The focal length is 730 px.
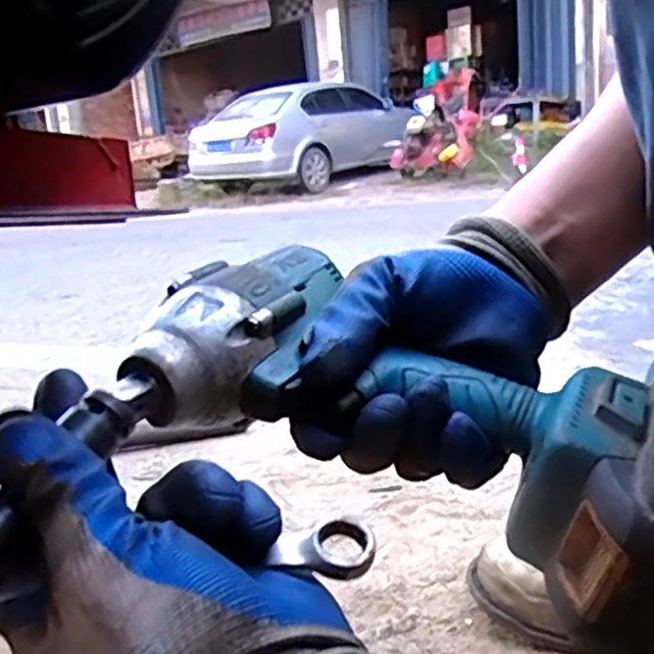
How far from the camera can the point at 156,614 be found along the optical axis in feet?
0.583

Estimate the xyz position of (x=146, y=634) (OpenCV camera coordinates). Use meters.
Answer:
(-0.045, 0.076, 0.176)

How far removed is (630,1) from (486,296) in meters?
0.120

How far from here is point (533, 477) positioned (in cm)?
26.0

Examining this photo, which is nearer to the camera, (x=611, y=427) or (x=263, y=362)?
(x=611, y=427)

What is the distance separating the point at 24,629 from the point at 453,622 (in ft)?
1.038

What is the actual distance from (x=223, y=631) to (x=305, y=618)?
0.026 m

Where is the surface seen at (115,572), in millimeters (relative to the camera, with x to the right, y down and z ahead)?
(-54, 62, 182)

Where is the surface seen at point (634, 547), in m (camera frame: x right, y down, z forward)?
(0.096, 0.069, 0.224)

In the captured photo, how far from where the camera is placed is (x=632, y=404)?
0.270 m

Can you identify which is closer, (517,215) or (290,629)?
(290,629)

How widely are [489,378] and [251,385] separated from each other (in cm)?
10.0

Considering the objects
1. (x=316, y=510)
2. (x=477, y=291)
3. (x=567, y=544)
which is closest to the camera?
(x=567, y=544)

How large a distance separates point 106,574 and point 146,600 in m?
0.013

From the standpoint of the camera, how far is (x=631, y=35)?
267 mm

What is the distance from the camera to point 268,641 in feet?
0.597

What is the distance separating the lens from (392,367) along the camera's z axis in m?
0.302

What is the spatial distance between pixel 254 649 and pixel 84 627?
43 mm

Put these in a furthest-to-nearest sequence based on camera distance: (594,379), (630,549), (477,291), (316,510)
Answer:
(316,510)
(477,291)
(594,379)
(630,549)

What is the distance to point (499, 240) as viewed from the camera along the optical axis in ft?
1.097

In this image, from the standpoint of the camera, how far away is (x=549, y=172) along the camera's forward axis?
0.350 m

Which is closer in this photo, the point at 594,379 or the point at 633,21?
the point at 633,21

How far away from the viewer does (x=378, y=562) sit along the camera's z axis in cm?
53.5
